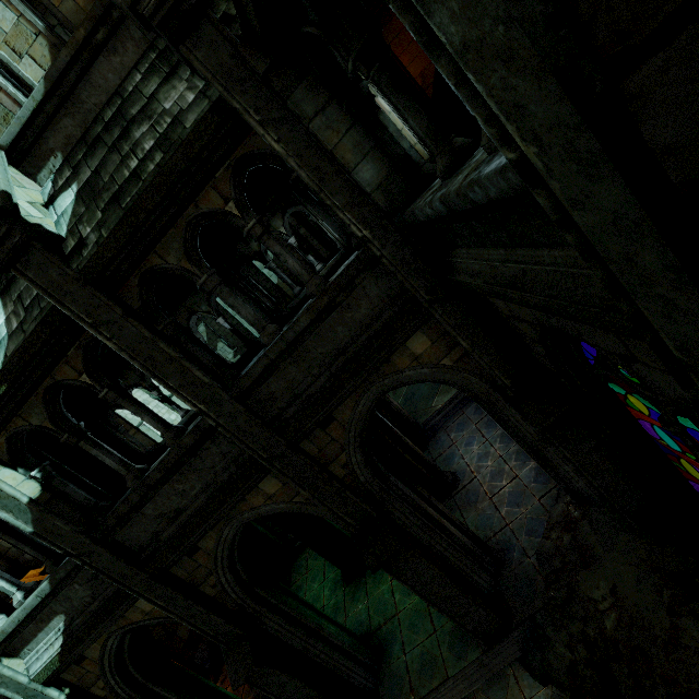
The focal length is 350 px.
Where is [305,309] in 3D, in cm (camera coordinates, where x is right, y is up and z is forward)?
(-59, 53, 466)

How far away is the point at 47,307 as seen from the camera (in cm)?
440

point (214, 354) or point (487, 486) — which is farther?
point (487, 486)

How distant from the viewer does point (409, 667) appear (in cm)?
677

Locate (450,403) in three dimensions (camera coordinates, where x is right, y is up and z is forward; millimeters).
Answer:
(3363, -1799, 11633)

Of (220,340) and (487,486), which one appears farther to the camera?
(220,340)

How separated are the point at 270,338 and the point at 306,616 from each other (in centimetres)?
556

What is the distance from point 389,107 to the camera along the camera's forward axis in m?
10.7

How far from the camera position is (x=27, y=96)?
5.11m

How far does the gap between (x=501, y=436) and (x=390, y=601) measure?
481cm

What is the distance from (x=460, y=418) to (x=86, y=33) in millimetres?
11389

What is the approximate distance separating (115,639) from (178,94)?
29.0 feet

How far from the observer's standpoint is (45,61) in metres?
4.92

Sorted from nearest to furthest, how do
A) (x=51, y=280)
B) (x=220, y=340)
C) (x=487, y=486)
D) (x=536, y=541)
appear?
(x=51, y=280) → (x=536, y=541) → (x=487, y=486) → (x=220, y=340)

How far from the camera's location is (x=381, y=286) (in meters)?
4.76

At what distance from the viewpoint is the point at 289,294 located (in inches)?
831

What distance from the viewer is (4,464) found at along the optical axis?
5.20 metres

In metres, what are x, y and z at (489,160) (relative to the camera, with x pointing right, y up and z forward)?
(0.89, 1.20, 2.21)

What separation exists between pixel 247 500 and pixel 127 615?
3160 millimetres

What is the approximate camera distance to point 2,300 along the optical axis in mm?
4922

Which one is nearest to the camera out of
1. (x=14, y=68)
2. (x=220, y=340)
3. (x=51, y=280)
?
(x=51, y=280)

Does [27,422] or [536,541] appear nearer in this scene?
[27,422]

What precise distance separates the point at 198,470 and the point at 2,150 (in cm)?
541
